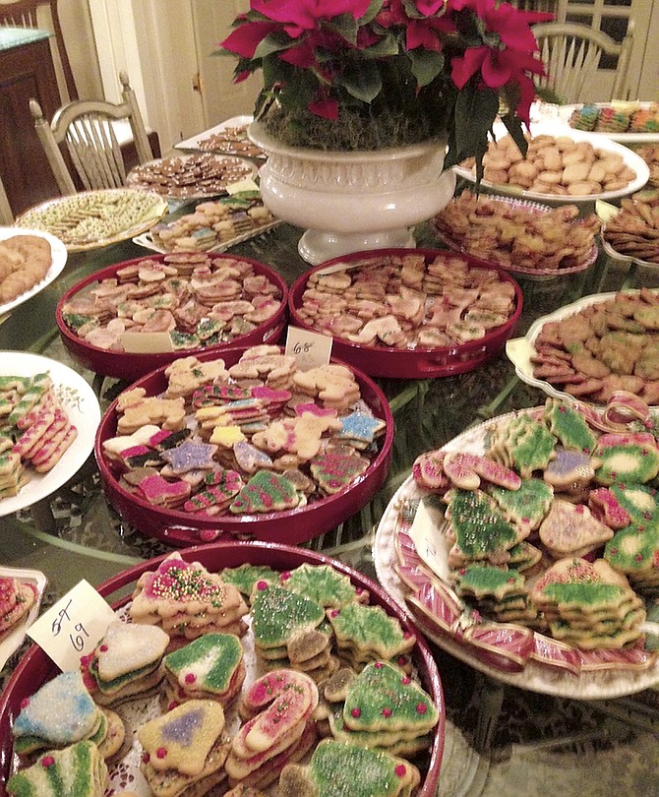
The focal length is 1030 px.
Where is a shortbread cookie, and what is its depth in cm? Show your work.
Pixel: (125, 662)
Endpoints: (91, 694), (161, 629)
Span in the image = sqrt((161 - 91)**2 + (694 - 629)**2) = 96 px
True span ~ 8.5 cm
Distance from the camera = focal length * true span / span in the image = 1030 * 8.5 / 96 = 91.2 cm
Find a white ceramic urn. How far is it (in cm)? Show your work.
Pixel: (353, 193)
Endpoints: (261, 189), (449, 197)
Span in the image = sqrt((449 - 261)**2 + (197 - 189)**2) = 188 px
True span ~ 26.7 cm
Distance from the camera = focal length * true span / span in the image = 1030 * 26.7 / 188 = 146.3 cm
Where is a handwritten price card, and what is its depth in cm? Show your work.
Pixel: (73, 626)
Endpoints: (48, 654), (99, 595)
Span in the image = sqrt((99 - 48)**2 + (654 - 595)**2) = 78 px
True span ~ 7.2 cm
Distance from the camera = focal length * true span / span in the image = 1030 * 7.2 / 78 = 95.1 cm
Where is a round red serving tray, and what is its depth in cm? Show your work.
Pixel: (248, 523)
Endpoints: (103, 488), (387, 473)
Span in the image = sqrt((387 - 103)**2 + (488 - 473)**2) = 284 px
True span ~ 29.5 cm
Distance from the camera = focal length * true span / span in the image = 1030 * 29.5 / 284 = 107.0 cm
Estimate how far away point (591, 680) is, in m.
0.92
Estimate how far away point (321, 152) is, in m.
1.40
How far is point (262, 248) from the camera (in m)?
1.71
